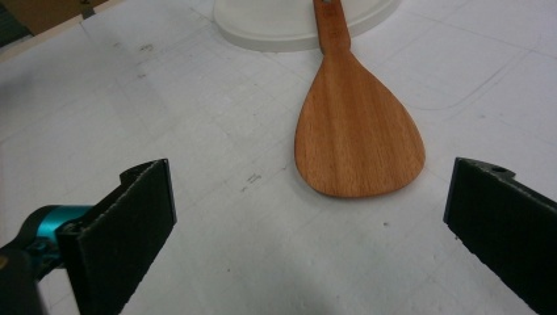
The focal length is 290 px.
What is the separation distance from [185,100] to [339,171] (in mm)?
154

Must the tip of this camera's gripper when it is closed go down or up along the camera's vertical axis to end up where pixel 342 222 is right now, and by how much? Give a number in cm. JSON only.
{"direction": "down", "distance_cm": 2.7}

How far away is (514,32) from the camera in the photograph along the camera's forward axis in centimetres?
21.7

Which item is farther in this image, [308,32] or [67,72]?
[67,72]

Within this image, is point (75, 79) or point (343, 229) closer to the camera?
point (343, 229)

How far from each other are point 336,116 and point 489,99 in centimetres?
9.9

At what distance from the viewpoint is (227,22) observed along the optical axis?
0.296 metres

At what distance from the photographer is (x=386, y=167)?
160 mm

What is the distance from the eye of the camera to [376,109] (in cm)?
18.4

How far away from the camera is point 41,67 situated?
34.6cm

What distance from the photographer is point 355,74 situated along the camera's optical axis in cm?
20.5

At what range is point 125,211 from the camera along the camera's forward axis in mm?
68

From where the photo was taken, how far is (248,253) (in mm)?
155

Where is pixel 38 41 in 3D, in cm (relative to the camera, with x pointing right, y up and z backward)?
(-33.6, 16.3, -39.7)

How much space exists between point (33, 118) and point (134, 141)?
0.138 m

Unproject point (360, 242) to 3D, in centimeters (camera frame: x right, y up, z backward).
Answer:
(4.3, -4.4, -14.6)

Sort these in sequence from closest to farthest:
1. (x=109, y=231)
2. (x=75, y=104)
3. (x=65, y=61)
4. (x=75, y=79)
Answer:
1. (x=109, y=231)
2. (x=75, y=104)
3. (x=75, y=79)
4. (x=65, y=61)

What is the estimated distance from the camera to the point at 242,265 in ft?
0.497

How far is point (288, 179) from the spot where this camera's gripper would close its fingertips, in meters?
0.066

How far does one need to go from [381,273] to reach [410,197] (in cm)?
4.5

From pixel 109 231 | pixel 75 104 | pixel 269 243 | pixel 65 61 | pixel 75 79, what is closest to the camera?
pixel 109 231

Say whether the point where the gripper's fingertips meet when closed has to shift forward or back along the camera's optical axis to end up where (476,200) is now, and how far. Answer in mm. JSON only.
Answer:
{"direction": "back", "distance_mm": 33}

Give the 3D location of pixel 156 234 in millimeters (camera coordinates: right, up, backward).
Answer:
(-35, -22, -81)

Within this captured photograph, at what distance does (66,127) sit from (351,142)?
0.836ft

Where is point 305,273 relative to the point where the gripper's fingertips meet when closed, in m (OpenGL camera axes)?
(0.005, -0.050, -0.030)

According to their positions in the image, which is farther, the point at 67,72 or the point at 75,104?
the point at 67,72

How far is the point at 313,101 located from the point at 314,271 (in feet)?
0.364
